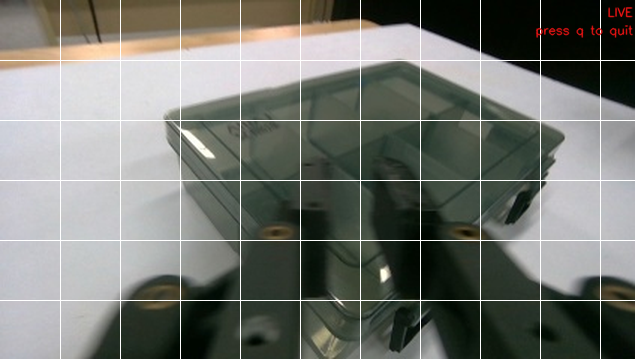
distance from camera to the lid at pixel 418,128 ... 199 mm
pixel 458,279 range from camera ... 59 mm
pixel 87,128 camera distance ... 217 mm
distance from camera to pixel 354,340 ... 100 mm
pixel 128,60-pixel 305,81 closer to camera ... pixel 305,81
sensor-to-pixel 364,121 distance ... 191 mm
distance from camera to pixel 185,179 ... 181 mm
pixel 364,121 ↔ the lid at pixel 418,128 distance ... 35 mm
